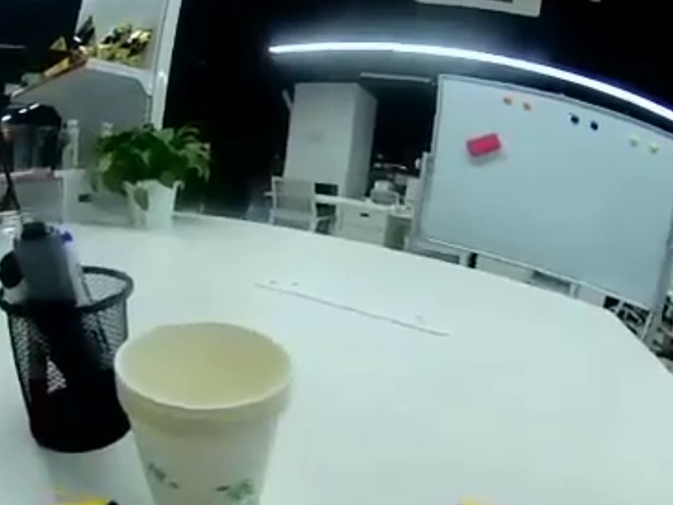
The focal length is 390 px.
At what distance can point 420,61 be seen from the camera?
4.636 meters

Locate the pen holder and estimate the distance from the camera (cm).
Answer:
[69, 359], 16.8 cm

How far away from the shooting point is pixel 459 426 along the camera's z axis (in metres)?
0.282

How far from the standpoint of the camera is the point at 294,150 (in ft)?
19.836

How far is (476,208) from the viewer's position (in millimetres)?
1236

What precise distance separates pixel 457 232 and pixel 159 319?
106.8 cm

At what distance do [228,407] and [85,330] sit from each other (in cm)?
11.0

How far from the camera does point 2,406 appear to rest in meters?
0.190

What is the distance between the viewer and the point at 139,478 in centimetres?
17.0

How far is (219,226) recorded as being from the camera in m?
1.147

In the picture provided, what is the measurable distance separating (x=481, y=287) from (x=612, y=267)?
2.008 ft

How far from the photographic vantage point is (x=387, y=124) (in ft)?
19.800

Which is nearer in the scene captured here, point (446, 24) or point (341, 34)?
point (446, 24)

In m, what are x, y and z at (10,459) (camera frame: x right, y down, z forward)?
(-0.195, 0.116, 0.147)

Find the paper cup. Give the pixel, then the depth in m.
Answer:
(202, 428), 0.115 m

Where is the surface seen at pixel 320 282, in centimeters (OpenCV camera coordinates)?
(-2.6, 5.0, 65.6)

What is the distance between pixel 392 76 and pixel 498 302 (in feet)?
17.231

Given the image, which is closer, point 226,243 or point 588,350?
point 588,350

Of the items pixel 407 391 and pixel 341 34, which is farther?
pixel 341 34
